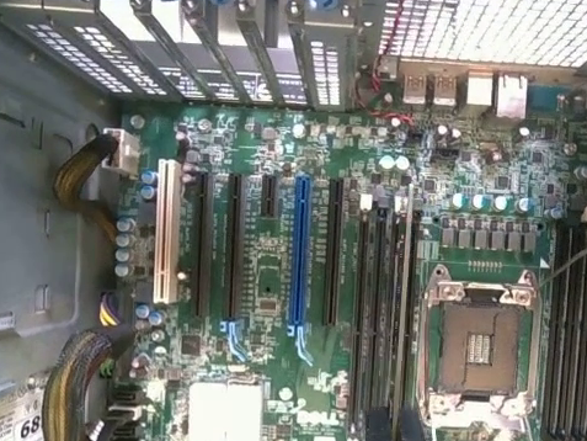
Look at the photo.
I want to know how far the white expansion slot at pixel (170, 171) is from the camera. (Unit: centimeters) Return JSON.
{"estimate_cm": 28.2}
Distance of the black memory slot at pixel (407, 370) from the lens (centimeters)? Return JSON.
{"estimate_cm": 30.3}
